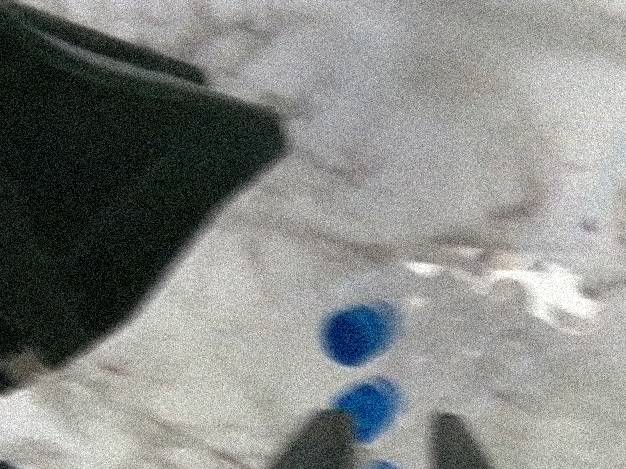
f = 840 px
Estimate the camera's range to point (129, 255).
20.3 centimeters from the camera.
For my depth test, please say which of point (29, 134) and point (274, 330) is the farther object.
That's point (274, 330).
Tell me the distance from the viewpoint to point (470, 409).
Approximately 27.4 centimeters.
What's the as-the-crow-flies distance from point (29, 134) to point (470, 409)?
Straight line: 16.5 centimeters.
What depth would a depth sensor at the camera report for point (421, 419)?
28.2 centimeters.
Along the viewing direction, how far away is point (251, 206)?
Around 30.3 centimeters.
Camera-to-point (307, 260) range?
29.6 centimeters.
